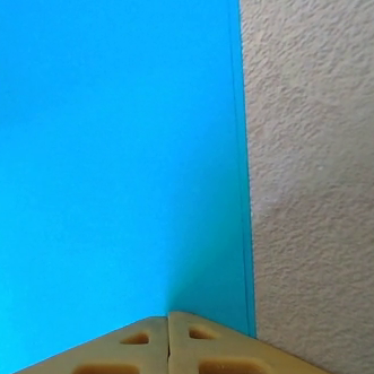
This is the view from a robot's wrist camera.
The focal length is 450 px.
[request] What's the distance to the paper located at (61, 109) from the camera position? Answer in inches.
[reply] 3.7 in
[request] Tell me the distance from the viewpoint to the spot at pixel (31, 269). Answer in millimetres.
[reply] 134 mm
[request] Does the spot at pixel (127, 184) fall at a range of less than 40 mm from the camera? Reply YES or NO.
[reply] NO
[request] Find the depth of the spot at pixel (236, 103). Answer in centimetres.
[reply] 6.3 cm
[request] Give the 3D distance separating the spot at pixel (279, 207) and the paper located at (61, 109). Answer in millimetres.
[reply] 53 mm
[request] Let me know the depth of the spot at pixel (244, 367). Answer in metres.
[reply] 0.073 m
